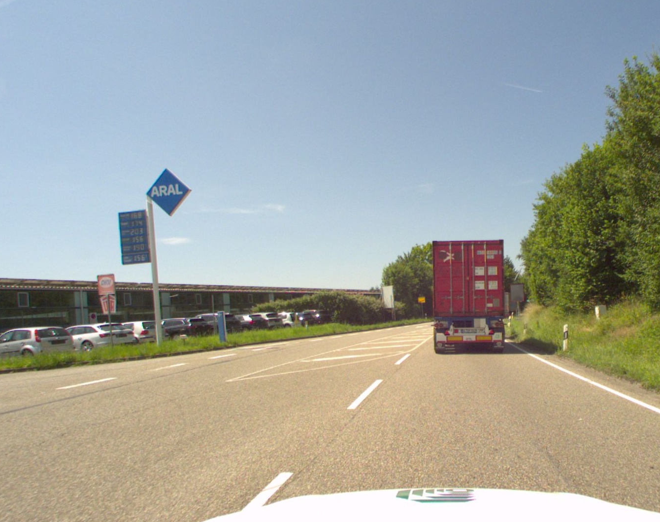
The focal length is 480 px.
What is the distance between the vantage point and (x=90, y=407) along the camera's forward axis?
29.3ft

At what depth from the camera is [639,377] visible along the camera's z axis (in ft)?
27.8

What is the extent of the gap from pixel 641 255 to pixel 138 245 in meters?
20.9

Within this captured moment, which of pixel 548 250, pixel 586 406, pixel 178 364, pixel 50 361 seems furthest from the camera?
pixel 548 250

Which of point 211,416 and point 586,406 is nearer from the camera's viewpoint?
point 586,406

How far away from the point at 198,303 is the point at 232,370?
42.3 metres

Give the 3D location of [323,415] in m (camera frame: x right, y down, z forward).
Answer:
(-0.04, 2.26, 7.04)

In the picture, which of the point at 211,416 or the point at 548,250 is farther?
the point at 548,250

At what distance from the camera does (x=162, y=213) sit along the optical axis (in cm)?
2317

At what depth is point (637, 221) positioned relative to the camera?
1578cm

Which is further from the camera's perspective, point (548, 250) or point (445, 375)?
point (548, 250)

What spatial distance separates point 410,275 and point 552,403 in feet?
200

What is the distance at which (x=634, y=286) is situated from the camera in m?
18.9

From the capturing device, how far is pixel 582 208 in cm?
2071

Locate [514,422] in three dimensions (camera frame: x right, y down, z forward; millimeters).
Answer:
(2463, 2119, 5847)

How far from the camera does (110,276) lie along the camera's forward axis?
21692 mm

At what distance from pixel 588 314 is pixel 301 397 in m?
18.4

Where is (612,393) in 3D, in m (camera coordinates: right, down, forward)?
(4.94, 2.27, 7.39)

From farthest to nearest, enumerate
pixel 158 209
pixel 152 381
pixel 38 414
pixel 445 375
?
1. pixel 158 209
2. pixel 152 381
3. pixel 445 375
4. pixel 38 414

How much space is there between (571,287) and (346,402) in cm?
2033

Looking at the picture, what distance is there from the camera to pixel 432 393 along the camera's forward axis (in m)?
8.32

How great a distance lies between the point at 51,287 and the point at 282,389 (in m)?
38.1

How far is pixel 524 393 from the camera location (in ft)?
26.1
